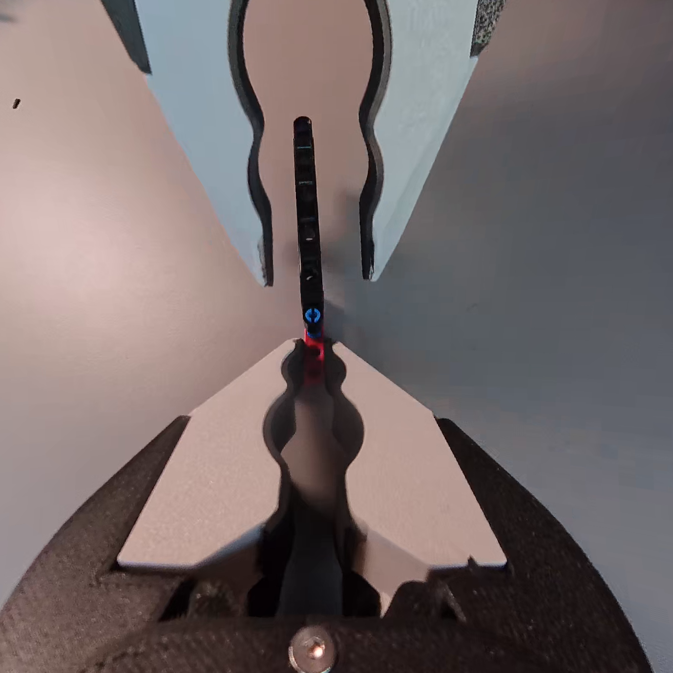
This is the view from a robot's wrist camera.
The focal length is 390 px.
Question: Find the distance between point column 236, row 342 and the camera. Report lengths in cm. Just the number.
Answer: 15.9

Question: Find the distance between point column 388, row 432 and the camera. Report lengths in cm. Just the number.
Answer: 9.0

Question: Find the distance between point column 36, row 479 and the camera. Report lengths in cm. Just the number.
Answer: 13.8

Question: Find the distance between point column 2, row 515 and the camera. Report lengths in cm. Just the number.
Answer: 13.3

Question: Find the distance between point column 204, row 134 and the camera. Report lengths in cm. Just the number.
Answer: 10.4

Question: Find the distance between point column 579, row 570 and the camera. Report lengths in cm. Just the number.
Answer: 6.2

